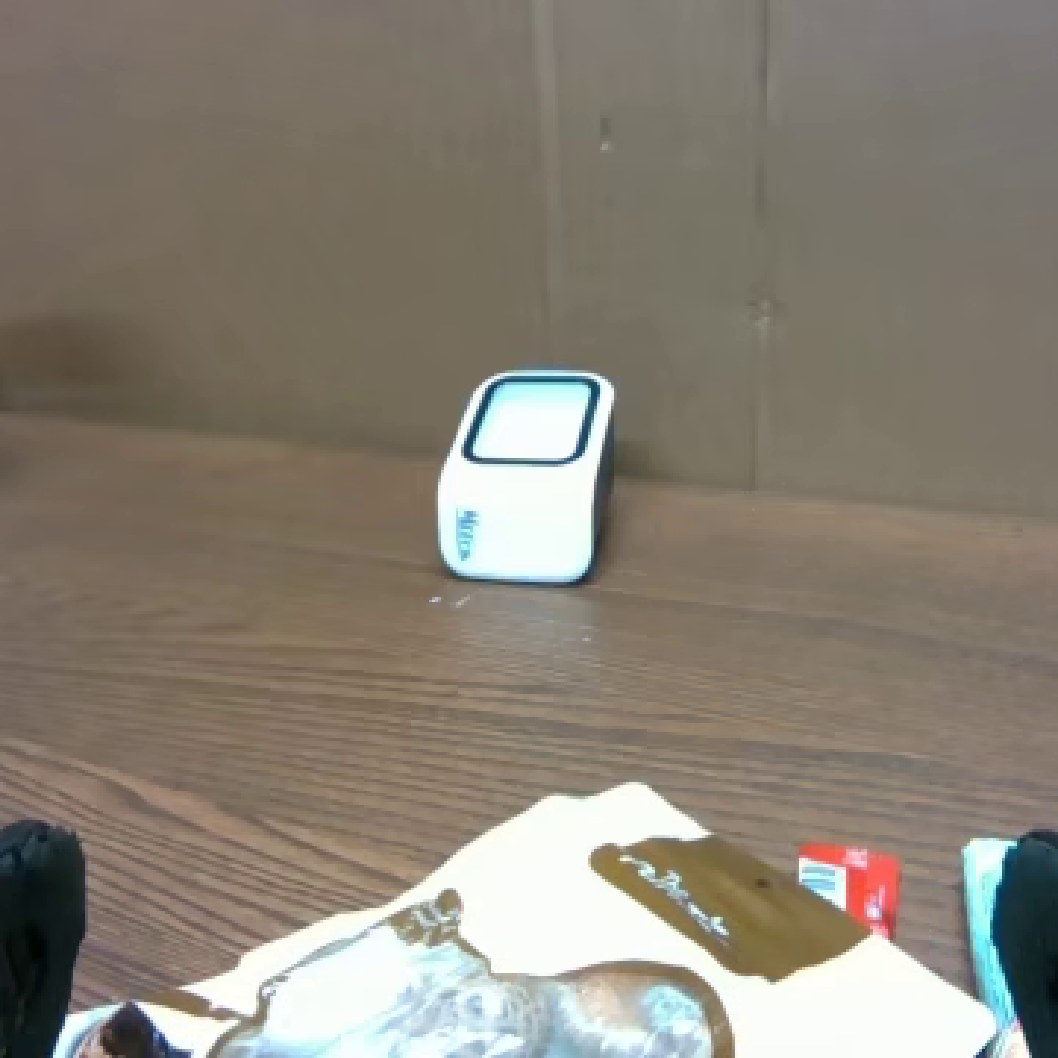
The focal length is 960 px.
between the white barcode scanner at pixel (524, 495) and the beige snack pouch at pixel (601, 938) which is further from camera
Probably the white barcode scanner.
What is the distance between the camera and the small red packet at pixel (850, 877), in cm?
Close to 32.7cm.
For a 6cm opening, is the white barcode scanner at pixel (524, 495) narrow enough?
no
